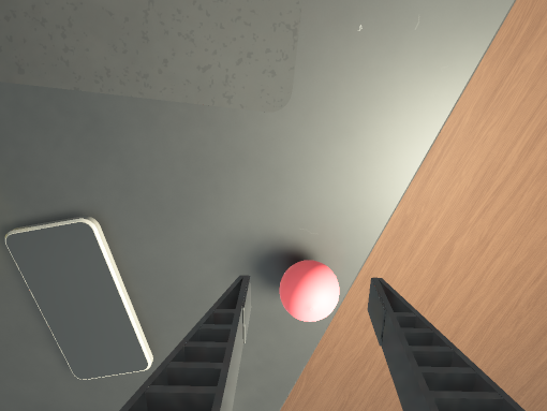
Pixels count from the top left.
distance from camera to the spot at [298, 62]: 21.4 centimeters
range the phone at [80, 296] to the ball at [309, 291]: 17.5 centimeters
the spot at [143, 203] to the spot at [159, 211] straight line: 1.2 centimeters
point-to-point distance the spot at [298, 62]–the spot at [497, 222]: 114.0 centimeters
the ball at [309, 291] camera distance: 22.5 centimeters
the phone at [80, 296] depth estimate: 26.7 centimeters
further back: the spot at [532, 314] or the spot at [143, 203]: The spot at [532, 314]
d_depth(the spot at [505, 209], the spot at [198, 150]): 84.3 centimeters
